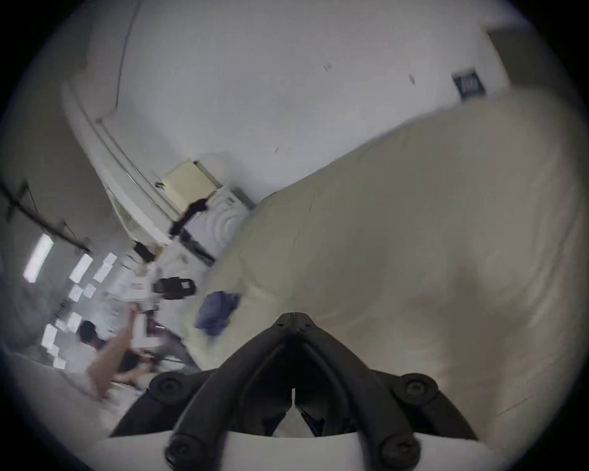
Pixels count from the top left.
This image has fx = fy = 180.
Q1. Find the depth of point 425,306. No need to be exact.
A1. Roughly 20 centimeters

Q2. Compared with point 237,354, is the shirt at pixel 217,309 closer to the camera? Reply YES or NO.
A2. NO

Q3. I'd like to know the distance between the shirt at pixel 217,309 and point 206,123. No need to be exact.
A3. Roughly 145 centimeters

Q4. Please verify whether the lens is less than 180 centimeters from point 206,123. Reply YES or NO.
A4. YES

